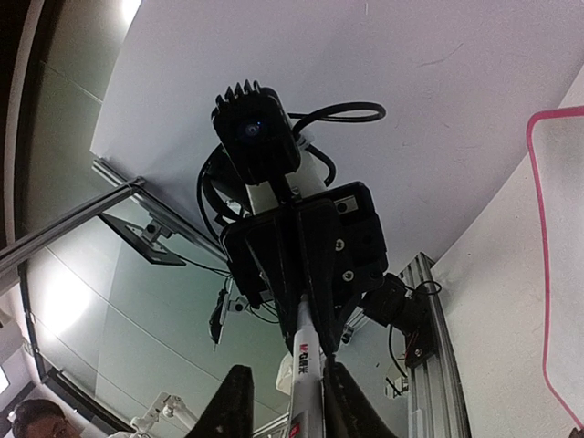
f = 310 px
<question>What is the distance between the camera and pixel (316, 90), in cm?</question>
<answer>61.6 centimetres.</answer>
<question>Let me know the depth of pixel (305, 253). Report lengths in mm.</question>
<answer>155 millimetres.</answer>
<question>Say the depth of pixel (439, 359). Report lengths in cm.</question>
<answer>44.5 centimetres.</answer>
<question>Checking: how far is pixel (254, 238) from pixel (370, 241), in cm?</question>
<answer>7.6 centimetres.</answer>
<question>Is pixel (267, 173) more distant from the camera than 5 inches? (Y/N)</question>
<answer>Y.</answer>
